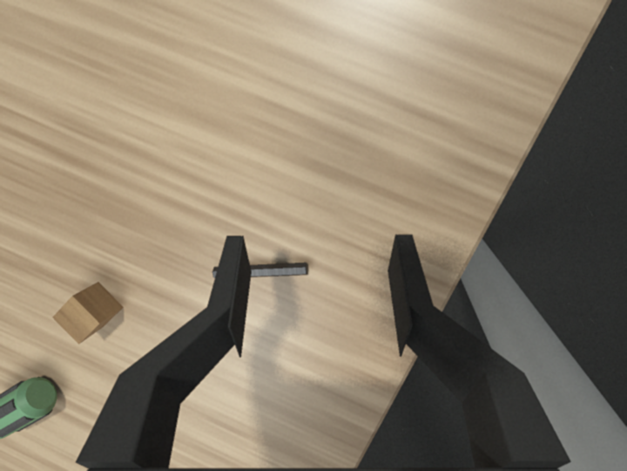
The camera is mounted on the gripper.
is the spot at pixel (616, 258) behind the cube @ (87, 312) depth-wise Yes.
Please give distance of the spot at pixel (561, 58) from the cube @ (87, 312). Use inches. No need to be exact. 9 inches.
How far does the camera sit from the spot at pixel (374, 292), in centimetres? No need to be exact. 19 centimetres.
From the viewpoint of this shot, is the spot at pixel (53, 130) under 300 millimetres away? Yes.
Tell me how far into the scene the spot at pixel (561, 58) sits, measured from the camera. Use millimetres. 152 millimetres.
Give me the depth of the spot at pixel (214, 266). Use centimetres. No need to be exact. 20 centimetres.
